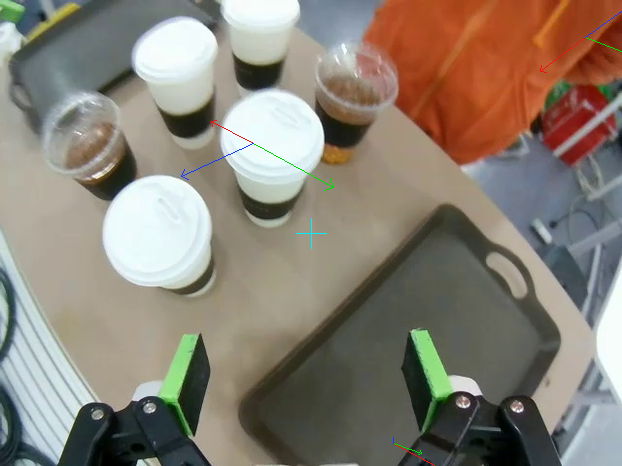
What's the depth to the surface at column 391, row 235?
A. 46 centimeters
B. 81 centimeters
A. 46 centimeters
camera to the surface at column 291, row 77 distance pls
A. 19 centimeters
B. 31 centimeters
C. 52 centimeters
C. 52 centimeters
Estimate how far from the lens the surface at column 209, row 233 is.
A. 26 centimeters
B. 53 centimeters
A. 26 centimeters
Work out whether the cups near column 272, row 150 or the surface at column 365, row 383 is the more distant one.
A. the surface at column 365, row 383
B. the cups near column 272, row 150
A. the surface at column 365, row 383
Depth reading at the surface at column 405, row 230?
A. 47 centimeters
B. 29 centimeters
A. 47 centimeters
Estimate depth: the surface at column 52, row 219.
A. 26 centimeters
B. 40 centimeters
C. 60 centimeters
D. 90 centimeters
B. 40 centimeters
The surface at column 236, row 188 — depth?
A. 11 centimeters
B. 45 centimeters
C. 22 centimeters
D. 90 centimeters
B. 45 centimeters
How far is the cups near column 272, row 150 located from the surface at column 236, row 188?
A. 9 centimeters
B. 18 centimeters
B. 18 centimeters
